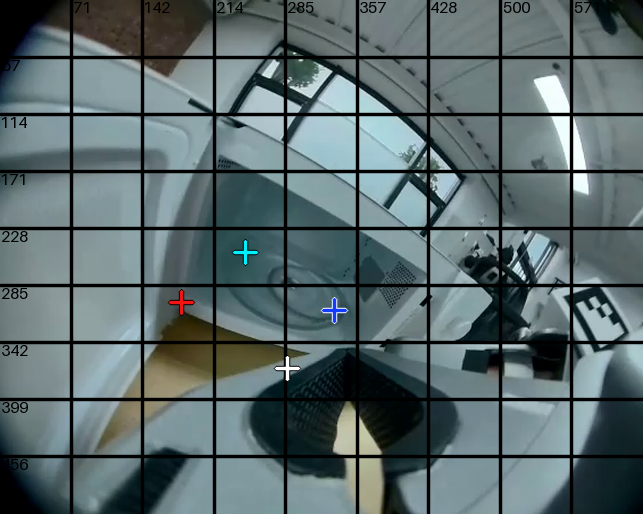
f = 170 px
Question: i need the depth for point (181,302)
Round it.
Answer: Looks like 0.19 m.

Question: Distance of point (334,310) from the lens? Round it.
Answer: 0.35 m.

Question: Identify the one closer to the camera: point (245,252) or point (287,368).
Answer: Pretty sure it's point (287,368).

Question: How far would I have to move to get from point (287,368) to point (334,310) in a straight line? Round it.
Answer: Best guess: 0.28 m.

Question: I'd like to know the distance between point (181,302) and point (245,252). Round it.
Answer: About 0.19 m.

